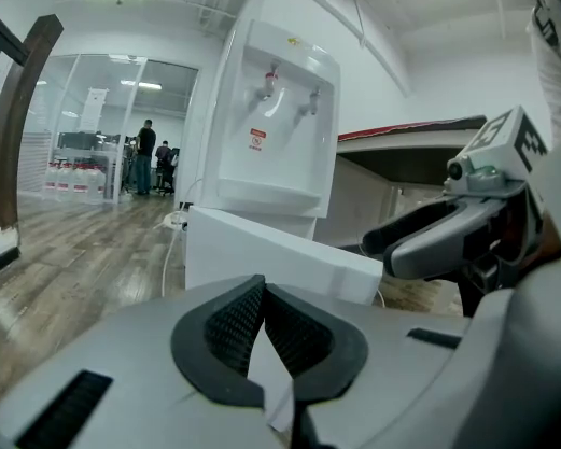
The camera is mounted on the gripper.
Input: Depth check: which is nearer the camera, point [283, 124] or point [118, 135]? Return JSON.
Output: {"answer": "point [283, 124]"}
Input: What's the range from the camera to point [117, 228], in meters? Return JSON.
Output: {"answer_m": 0.942}
Input: Is the distance from the camera to point [378, 198] smaller than the distance from the camera to point [164, 291]? Return JSON.
Output: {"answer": false}
Input: What depth does the camera see point [284, 226] at, in meters? Return JSON.
Output: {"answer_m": 0.361}
Input: Give me the depth of point [130, 83]. Answer in meters. Return JSON.
Output: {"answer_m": 1.299}
Input: Any idea how far point [284, 226] is from point [164, 291], in meters? Return JSON.
Output: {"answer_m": 0.588}
Input: For the log: distance between point [118, 135] and point [130, 83], in meters? Return JSON.
Output: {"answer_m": 0.856}
Input: Point [117, 228] and point [378, 198]: distance, in meters? Return JSON.
Output: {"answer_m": 2.334}
